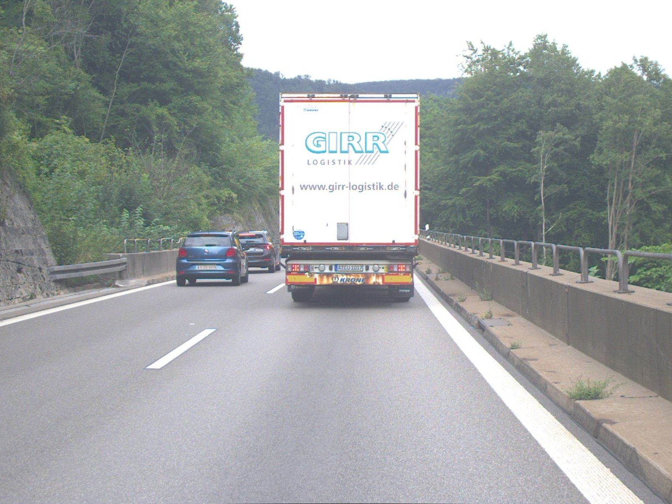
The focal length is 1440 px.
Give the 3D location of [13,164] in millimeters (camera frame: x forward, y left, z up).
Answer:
(31081, 6970, 1868)

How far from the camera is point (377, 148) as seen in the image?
2543 centimetres

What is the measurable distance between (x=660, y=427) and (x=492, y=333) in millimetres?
10543

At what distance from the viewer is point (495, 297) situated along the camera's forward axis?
26.5m

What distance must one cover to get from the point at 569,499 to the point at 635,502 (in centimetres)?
39

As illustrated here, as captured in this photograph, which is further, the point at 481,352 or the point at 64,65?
the point at 64,65

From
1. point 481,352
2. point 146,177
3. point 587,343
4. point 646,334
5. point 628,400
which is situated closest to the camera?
point 628,400

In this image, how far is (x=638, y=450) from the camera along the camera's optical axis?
9286 mm

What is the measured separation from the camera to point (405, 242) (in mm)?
25414

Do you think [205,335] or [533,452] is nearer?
[533,452]

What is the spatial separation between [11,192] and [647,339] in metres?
20.5

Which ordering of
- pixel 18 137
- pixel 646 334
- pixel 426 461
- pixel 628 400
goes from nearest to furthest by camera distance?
1. pixel 426 461
2. pixel 628 400
3. pixel 646 334
4. pixel 18 137

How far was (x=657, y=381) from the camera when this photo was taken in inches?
470

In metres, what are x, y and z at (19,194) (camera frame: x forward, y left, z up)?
(30.90, 6.80, 1.23)

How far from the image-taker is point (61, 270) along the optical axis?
32.2 meters

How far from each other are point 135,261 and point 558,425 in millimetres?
27964

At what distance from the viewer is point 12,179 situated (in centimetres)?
3089

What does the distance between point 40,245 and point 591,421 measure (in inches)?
864

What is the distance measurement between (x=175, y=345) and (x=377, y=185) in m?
7.92

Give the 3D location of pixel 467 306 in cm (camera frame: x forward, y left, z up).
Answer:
(2611, -239, -98)

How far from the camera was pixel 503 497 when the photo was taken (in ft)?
27.2

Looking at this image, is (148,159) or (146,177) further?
(148,159)

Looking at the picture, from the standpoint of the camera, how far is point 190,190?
3032 inches
